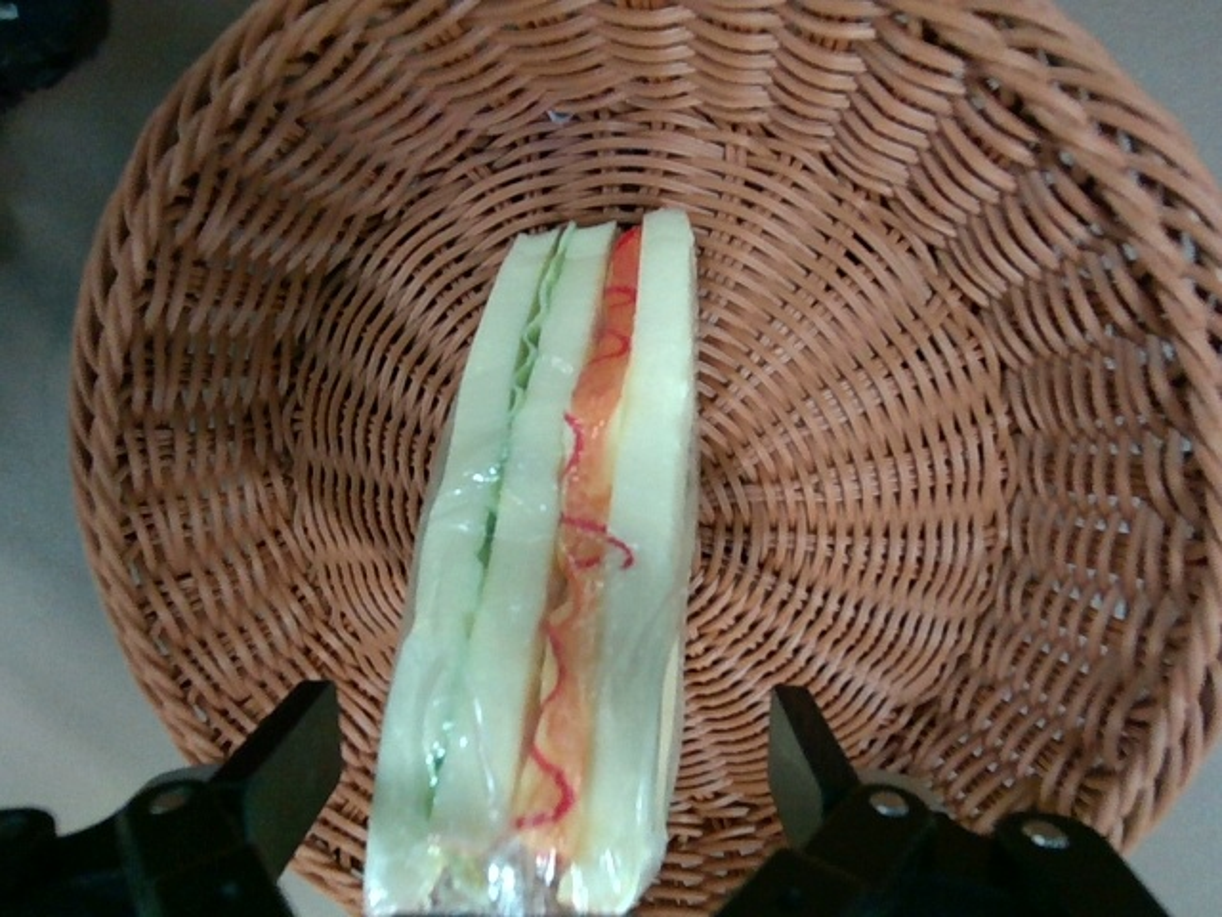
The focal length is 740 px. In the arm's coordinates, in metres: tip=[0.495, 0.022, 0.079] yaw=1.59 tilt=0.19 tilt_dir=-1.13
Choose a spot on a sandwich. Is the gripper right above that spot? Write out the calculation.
Sandwich: pixel (566, 631)
Where the gripper would land: (561, 705)
Gap right in the image: about 0.008 m
Gap up in the image: about 0.031 m
Image right, in the arm's axes = (cos(yaw), sin(yaw)) = (cos(1.59), sin(1.59)) = (-0.019, 1.000)
Image up, in the arm's axes = (-sin(yaw), cos(yaw)) = (-1.000, -0.019)
Move = gap right * image right + gap up * image up = 0.008 * (-0.019, 1.000) + 0.031 * (-1.000, -0.019) = (-0.031, 0.007) m
Target = tip + move = (0.495, 0.022) + (-0.031, 0.007) = (0.464, 0.029) m
Length of the move = sqrt((-0.031)^2 + 0.007^2) = 0.032 m
Lined up (within 0.02 m)? 0.032 >= 0.02, so no
